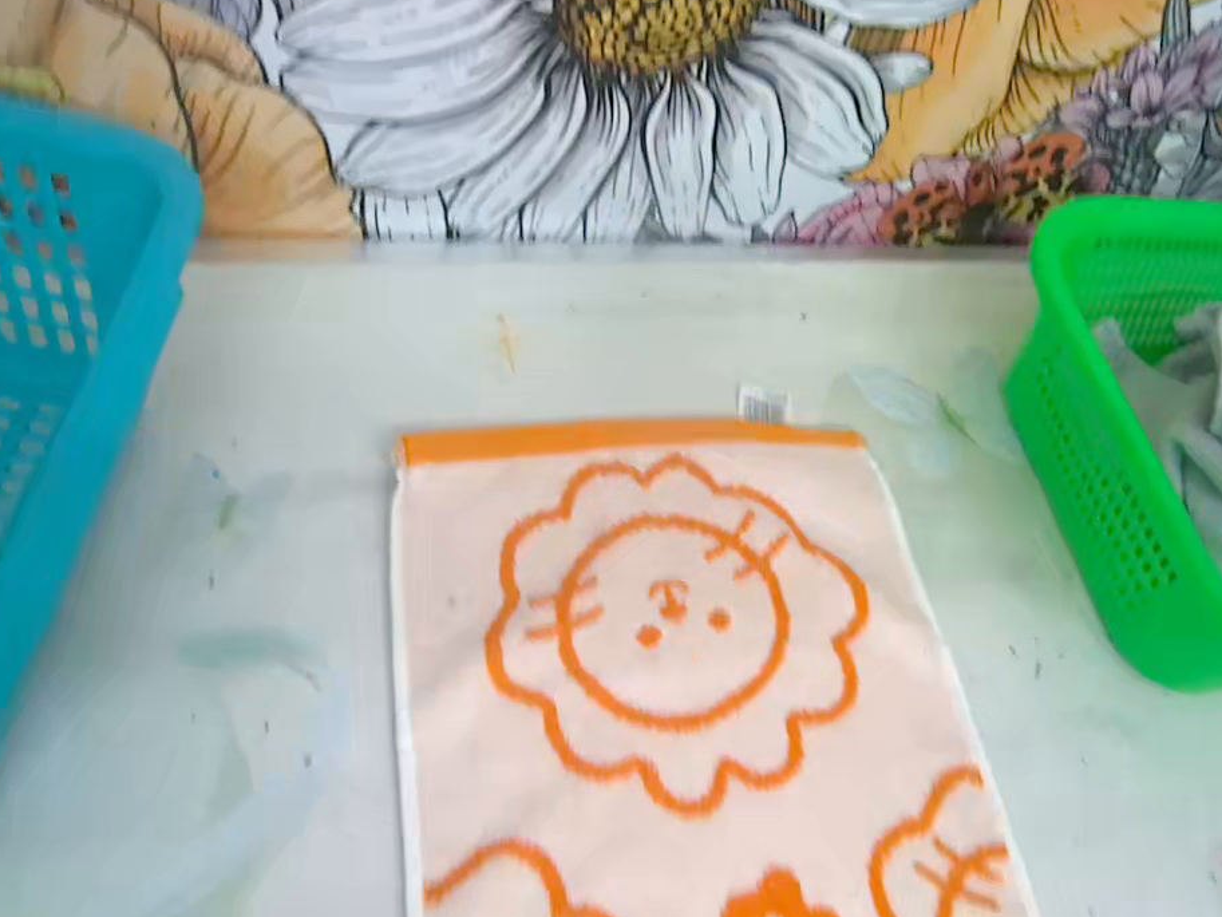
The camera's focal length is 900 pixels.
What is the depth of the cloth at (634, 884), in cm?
36.7
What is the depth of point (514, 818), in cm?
34.1
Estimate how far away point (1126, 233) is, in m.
0.492
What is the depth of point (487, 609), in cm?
38.1
